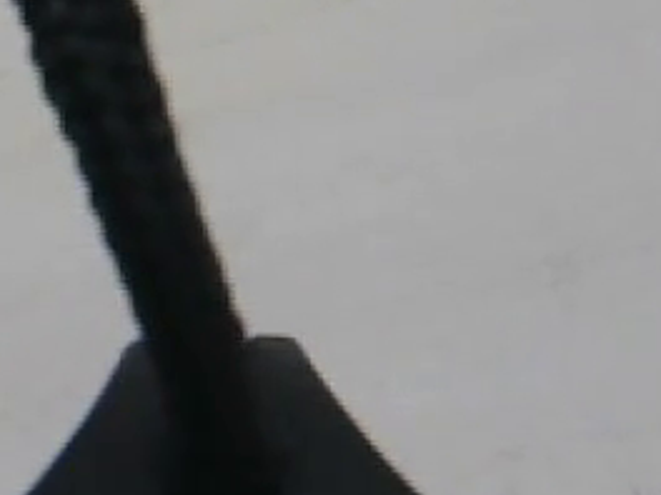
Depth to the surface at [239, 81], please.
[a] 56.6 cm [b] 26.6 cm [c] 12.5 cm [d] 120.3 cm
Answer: b
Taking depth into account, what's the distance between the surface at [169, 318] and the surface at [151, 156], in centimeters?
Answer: 1.3 cm.
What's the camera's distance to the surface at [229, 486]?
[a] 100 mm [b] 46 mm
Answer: a
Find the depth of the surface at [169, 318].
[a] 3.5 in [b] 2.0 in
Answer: a
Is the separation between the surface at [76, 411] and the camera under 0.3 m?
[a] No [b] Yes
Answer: b
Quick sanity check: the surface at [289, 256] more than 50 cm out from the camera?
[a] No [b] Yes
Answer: a
